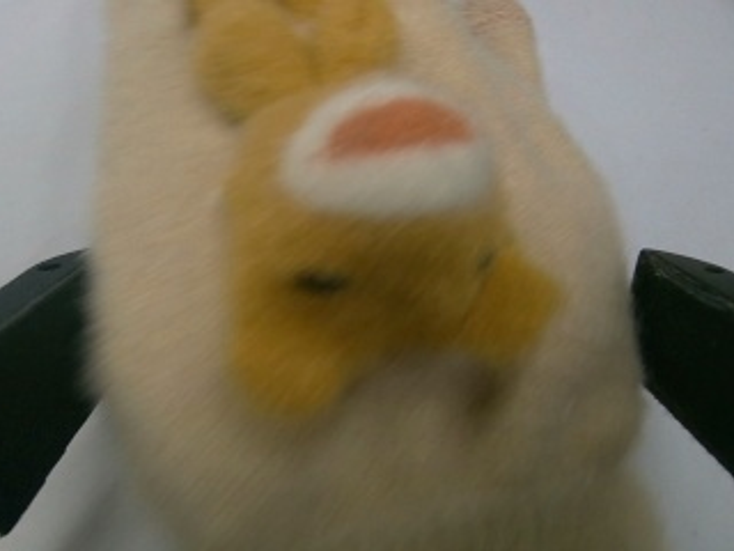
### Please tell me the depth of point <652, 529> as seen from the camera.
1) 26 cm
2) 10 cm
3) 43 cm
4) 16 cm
2) 10 cm

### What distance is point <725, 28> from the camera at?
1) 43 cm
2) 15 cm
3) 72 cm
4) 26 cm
2) 15 cm

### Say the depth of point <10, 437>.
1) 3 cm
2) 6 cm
2) 6 cm

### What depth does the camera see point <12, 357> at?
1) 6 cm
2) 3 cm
1) 6 cm

